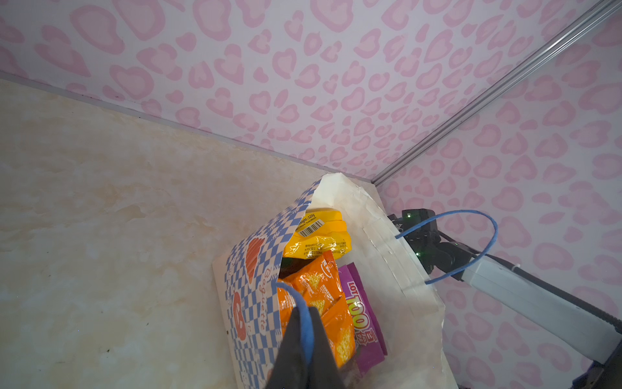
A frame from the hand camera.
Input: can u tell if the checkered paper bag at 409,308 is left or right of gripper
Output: Right
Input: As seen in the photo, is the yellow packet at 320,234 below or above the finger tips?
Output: Above
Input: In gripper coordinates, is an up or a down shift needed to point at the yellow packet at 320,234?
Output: Down
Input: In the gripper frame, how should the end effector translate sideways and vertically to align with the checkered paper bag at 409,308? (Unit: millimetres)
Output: 151 mm to the right and 181 mm down
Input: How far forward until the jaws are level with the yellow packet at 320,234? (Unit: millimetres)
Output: 212 mm
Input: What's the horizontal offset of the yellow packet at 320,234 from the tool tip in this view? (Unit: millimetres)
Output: 31 mm to the right
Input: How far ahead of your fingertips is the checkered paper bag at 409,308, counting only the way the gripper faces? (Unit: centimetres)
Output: 14.1 cm
